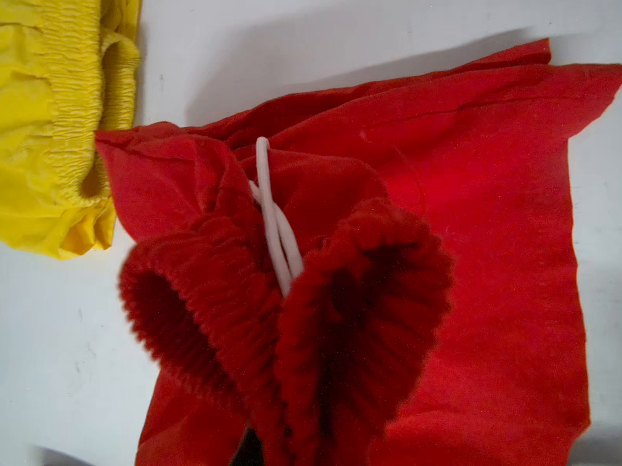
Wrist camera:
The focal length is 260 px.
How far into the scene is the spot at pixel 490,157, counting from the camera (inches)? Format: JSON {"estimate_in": 7.3}
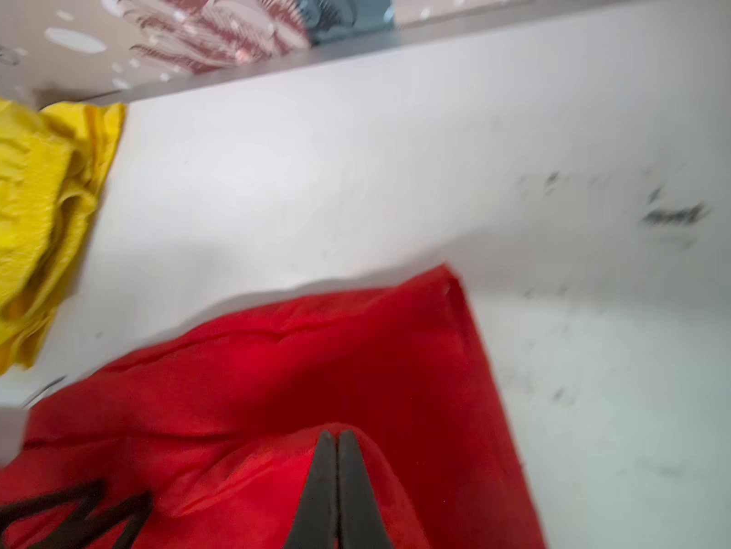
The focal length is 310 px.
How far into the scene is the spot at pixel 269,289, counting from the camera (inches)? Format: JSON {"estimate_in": 9.7}
